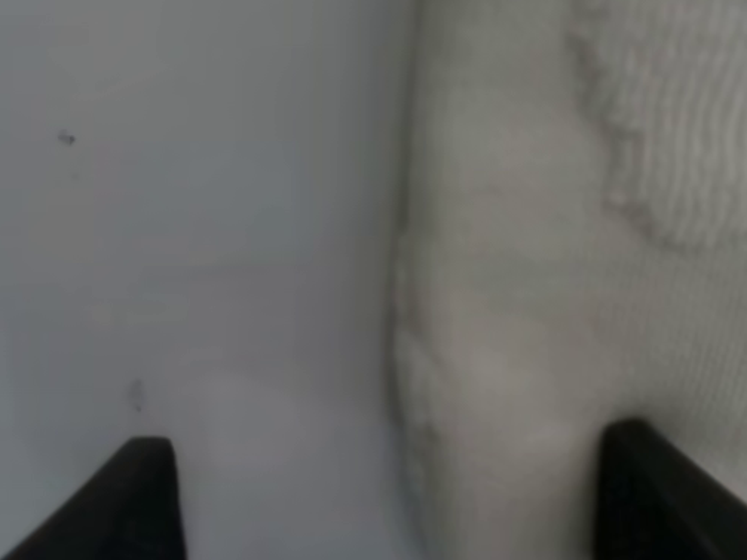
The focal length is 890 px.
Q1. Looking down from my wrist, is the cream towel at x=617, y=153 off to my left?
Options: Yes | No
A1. No

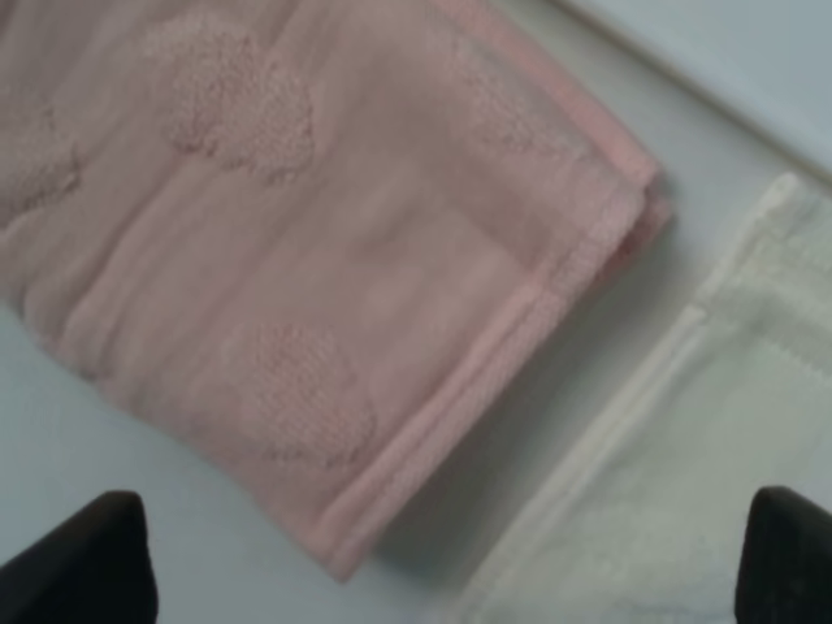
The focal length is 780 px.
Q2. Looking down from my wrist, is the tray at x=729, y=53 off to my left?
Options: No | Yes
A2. No

